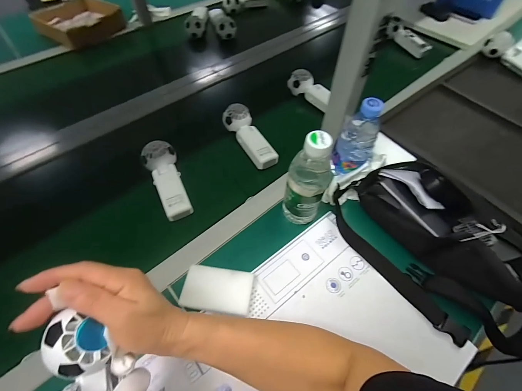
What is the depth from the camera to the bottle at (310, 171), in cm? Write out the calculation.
Edges: (328, 133), (289, 221)
Real size parallel to the image plane: about 14.7 cm
Size in pixels = sqrt((328 - 289)^2 + (221 - 133)^2) = 96 px
Focal length: about 250 px
Depth = focal length * real size / size in pixels = 250 * 14.7 / 96 = 38.3 cm
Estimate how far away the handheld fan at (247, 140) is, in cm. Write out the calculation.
Edges: (229, 105), (270, 167)
Real size parallel to the image plane: about 15.8 cm
Size in pixels = sqrt((270 - 229)^2 + (167 - 105)^2) = 74 px
Depth = focal length * real size / size in pixels = 250 * 15.8 / 74 = 53.4 cm
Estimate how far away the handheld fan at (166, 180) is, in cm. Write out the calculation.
Edges: (151, 141), (185, 216)
Real size parallel to the image plane: about 15.7 cm
Size in pixels = sqrt((185 - 151)^2 + (216 - 141)^2) = 82 px
Depth = focal length * real size / size in pixels = 250 * 15.7 / 82 = 47.9 cm
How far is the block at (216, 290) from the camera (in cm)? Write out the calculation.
Edges: (183, 285), (251, 295)
Real size parallel to the image plane: about 10.2 cm
Size in pixels = sqrt((251 - 183)^2 + (295 - 285)^2) = 69 px
Depth = focal length * real size / size in pixels = 250 * 10.2 / 69 = 37.0 cm
